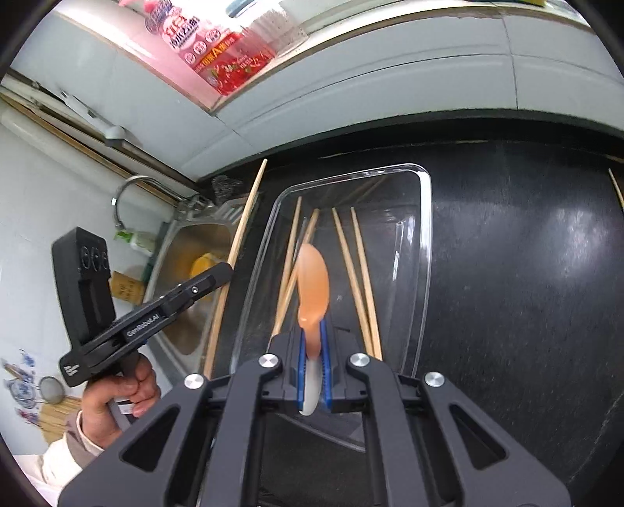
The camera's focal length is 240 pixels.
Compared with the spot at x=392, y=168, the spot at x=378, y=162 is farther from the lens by 0.07 metres.
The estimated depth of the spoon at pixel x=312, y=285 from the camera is 0.13 metres.
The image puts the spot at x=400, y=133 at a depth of 0.28 metres.
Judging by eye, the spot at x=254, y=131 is 0.38 metres from the camera.
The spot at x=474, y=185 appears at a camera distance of 0.22 metres.
